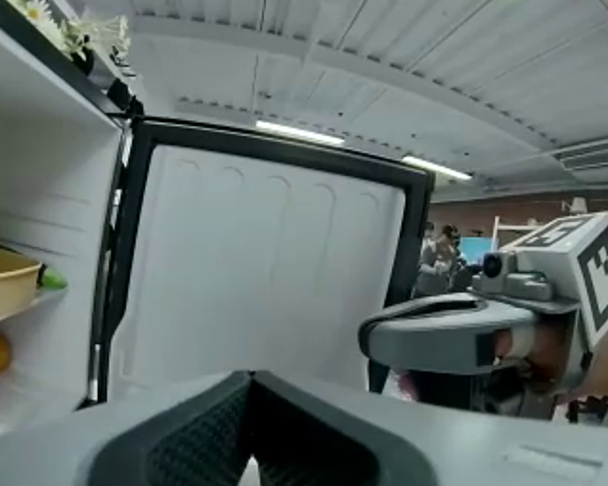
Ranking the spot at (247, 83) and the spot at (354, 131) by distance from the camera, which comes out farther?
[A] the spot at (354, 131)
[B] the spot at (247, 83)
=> A
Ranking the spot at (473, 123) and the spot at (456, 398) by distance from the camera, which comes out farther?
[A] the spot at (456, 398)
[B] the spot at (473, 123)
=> B
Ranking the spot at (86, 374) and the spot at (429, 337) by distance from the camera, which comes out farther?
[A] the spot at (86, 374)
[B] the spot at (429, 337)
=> A
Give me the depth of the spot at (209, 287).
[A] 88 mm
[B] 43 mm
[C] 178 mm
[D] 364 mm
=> D
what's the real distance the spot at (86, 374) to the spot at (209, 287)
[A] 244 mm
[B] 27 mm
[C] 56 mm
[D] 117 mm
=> A
